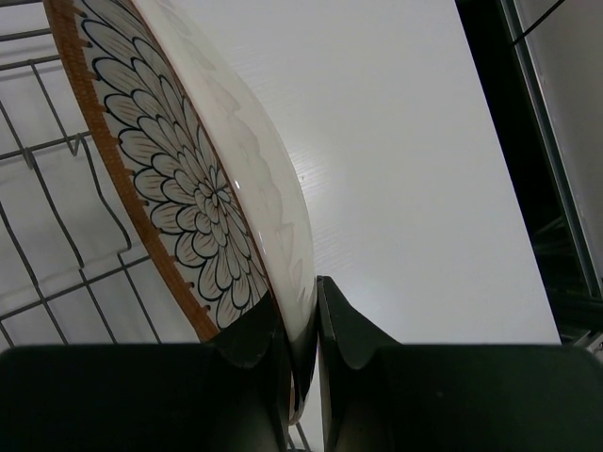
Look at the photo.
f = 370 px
Operator: please estimate depth for the point at column 365, row 210
(A) 41cm
(B) 25cm
(C) 15cm
Robot: (A) 41cm
Operator: Need depth of the point at column 8, row 211 from the camera.
(A) 29cm
(B) 83cm
(C) 17cm
(D) 49cm
Robot: (A) 29cm
Operator: Need the farther of the point at column 87, row 362 and the point at column 336, row 177 from the camera.
(A) the point at column 336, row 177
(B) the point at column 87, row 362
Robot: (A) the point at column 336, row 177
